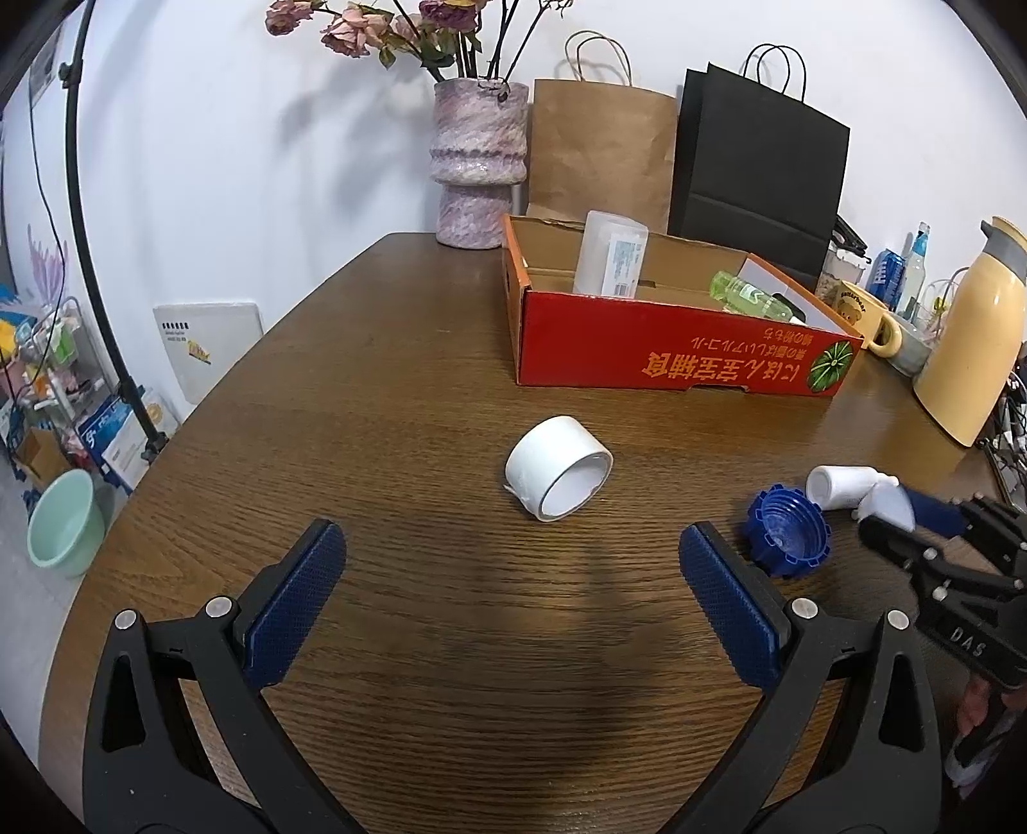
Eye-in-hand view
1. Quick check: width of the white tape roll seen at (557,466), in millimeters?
42 millimeters.
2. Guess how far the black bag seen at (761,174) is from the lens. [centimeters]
38.1 centimeters.
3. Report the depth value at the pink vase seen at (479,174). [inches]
16.6 inches.
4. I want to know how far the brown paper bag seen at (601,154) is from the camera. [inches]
17.4 inches.
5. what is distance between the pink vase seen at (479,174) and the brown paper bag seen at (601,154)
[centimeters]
16.9 centimeters.
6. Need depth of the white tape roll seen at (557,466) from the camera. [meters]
0.157 meters.
